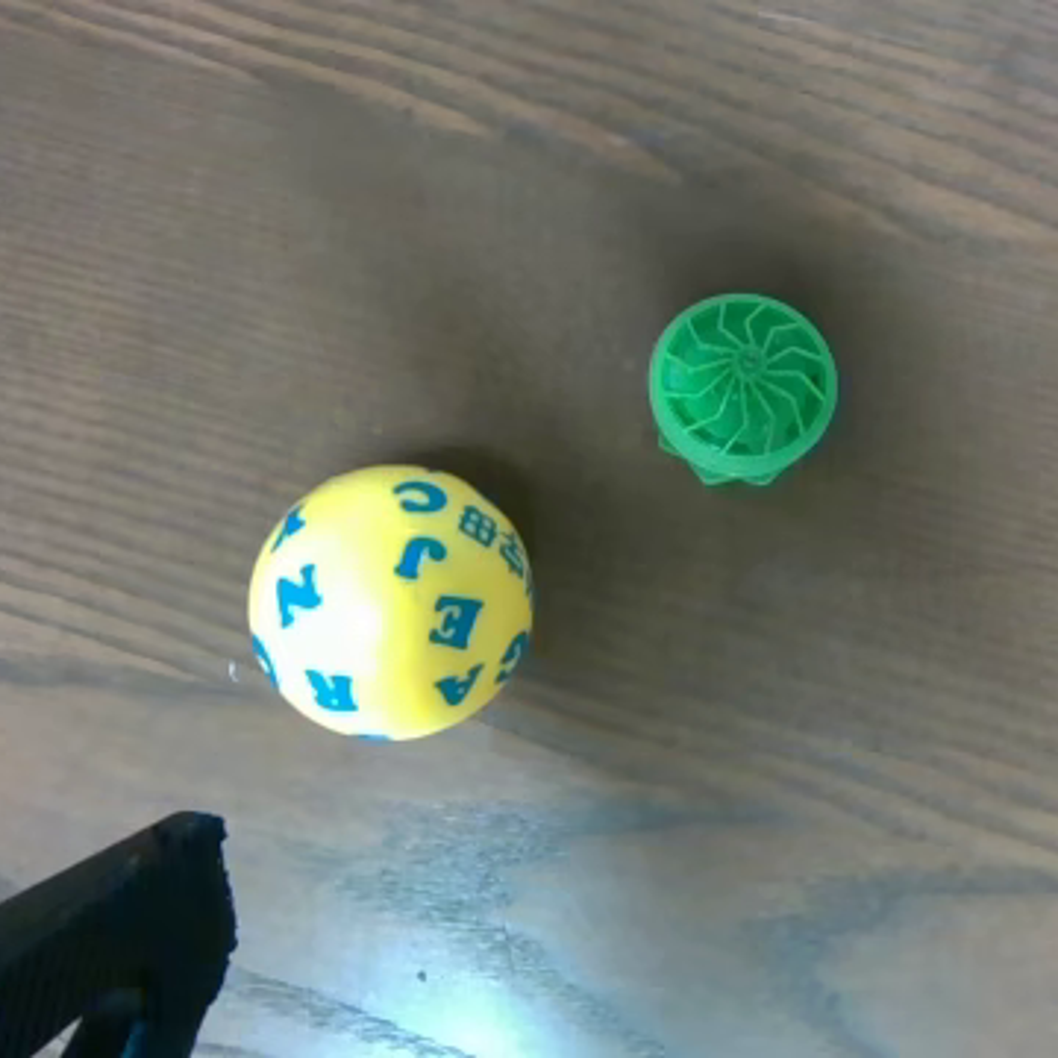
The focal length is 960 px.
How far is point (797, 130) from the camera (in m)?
0.307
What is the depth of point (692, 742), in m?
0.264
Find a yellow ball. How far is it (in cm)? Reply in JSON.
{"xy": [392, 574], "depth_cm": 20.4}
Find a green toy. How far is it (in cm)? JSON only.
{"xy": [745, 392], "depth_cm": 25.6}
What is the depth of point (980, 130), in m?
0.312
